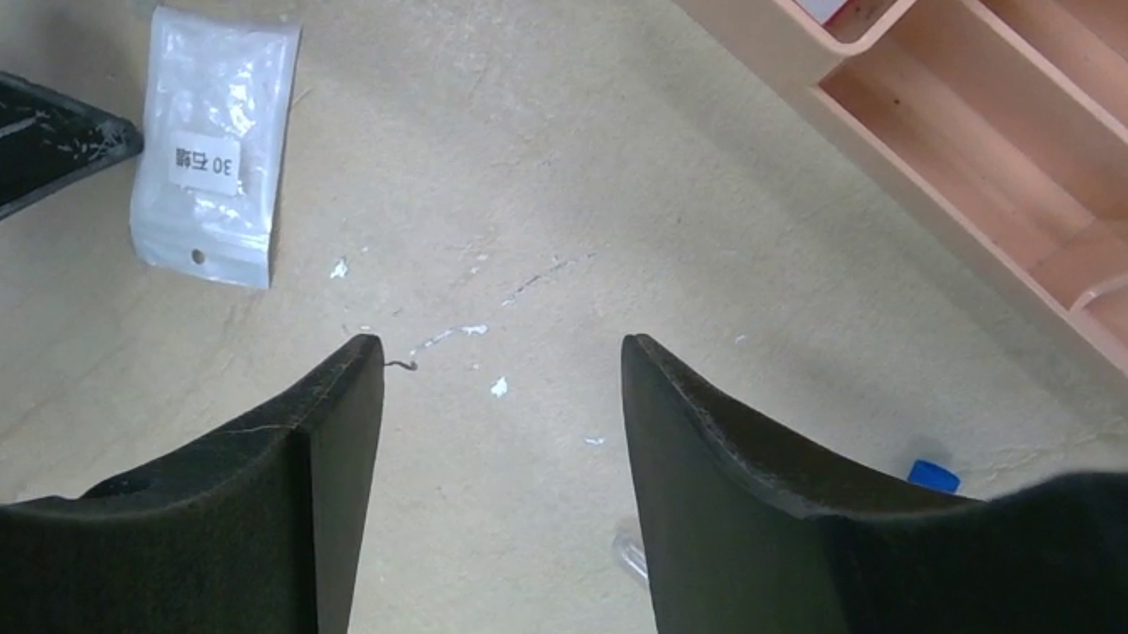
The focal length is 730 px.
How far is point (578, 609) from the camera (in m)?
0.257
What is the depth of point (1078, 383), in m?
0.208
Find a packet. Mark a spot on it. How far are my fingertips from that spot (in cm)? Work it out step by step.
Where the fingertips would meet: at (500, 348), depth ~ 15.0 cm
Packet: at (212, 143), depth ~ 26.8 cm
Forward = object depth - fingertip depth = 26.8 - 15.0 = 11.8 cm
Right of the fingertips ~ -10.8 cm
Down from the fingertips ~ -6.3 cm
Straight-line distance = sqrt(forward**2 + right**2 + down**2) = sqrt(11.8**2 + (-10.8)**2 + (-6.3)**2) = 17.2 cm
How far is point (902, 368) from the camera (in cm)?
22.0
